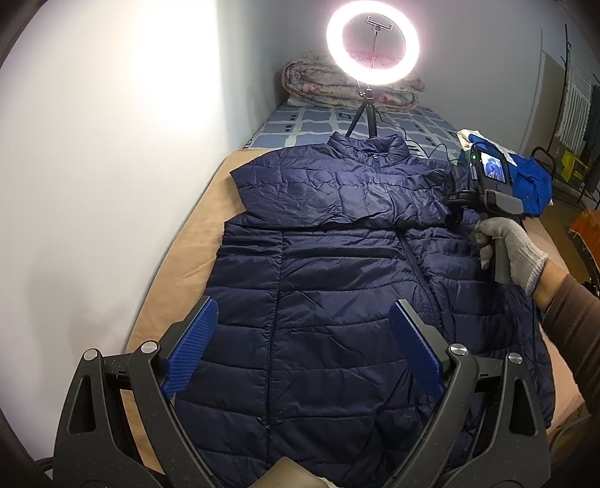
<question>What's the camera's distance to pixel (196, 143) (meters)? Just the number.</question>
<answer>0.446</answer>
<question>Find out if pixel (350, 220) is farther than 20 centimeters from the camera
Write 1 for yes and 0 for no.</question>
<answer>1</answer>
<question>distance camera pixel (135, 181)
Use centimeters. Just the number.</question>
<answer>28.2</answer>
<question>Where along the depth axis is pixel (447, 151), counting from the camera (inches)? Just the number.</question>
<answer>29.0</answer>
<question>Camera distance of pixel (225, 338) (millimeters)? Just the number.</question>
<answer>251</answer>
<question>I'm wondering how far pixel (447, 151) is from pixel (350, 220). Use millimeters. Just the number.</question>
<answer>675</answer>
